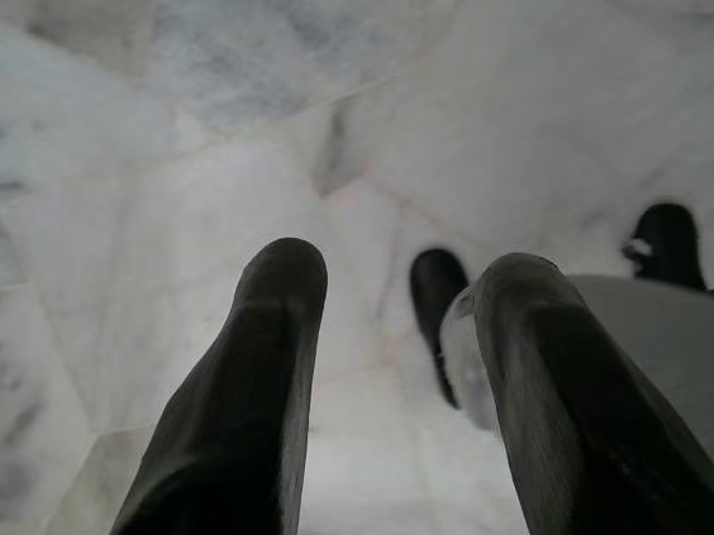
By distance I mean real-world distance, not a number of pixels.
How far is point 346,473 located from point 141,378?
11.44 inches

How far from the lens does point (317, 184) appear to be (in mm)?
615

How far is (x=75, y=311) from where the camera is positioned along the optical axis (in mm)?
670

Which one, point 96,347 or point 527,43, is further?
point 96,347

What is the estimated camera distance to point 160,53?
607mm

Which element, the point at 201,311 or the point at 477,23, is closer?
the point at 477,23

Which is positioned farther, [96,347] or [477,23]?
[96,347]

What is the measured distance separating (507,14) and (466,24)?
4.6cm

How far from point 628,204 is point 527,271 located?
1.921 ft

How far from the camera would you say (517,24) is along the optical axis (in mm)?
569

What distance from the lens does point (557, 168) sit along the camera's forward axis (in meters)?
0.594

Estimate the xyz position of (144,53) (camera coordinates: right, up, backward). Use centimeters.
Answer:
(-25.1, 25.4, -60.9)

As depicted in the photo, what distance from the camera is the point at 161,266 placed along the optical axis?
2.137 feet

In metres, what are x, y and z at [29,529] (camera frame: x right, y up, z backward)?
(-0.447, -0.358, -0.727)

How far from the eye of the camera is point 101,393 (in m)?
0.683

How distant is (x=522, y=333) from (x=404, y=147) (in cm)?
54.5

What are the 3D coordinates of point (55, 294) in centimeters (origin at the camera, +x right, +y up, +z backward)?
(-38.6, -3.3, -66.8)

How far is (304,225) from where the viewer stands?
625 millimetres

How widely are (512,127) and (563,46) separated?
0.104 metres

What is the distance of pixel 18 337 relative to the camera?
0.683 meters

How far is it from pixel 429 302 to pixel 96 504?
20.60 inches
